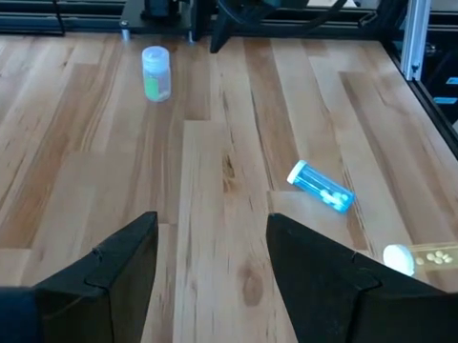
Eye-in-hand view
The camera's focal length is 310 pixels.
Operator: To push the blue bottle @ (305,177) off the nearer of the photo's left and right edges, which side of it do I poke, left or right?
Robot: left
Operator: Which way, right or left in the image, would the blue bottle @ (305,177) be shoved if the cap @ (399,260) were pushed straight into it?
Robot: left
